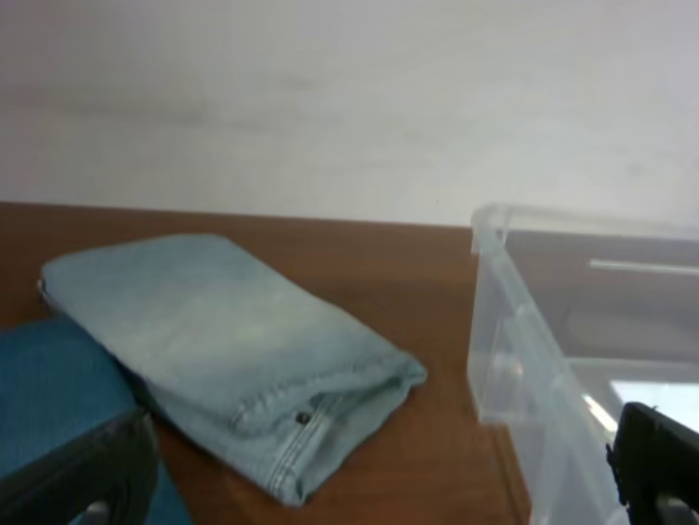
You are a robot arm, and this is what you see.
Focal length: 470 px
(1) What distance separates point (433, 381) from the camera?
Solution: 37.4 centimetres
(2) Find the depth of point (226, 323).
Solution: 35.5 centimetres
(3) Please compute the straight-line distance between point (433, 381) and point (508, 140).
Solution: 35.8 centimetres
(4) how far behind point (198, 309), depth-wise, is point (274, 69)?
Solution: 20.0 centimetres
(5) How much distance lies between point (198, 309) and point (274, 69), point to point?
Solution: 32.7 centimetres
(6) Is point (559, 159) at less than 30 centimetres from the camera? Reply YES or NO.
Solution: NO
